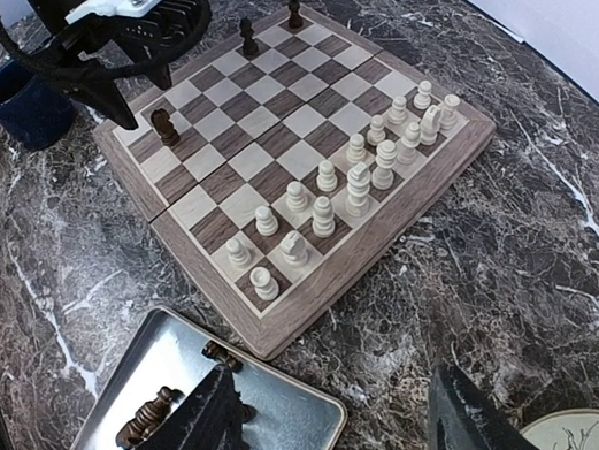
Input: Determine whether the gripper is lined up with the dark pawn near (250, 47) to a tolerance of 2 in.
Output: no
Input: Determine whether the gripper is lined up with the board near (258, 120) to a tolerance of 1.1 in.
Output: no
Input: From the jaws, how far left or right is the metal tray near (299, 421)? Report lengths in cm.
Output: left 2.4 cm
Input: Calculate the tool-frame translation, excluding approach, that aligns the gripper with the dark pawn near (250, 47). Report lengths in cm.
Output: left 9.0 cm and up 4.7 cm
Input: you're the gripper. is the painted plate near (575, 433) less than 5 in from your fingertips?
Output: no
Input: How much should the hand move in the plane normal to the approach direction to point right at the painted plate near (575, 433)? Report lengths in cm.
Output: right 17.7 cm and down 16.9 cm
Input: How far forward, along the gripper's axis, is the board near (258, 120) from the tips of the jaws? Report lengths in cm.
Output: 27.9 cm
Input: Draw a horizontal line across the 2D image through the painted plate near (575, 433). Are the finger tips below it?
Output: no
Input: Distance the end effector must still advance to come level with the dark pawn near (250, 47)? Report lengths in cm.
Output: 35.6 cm
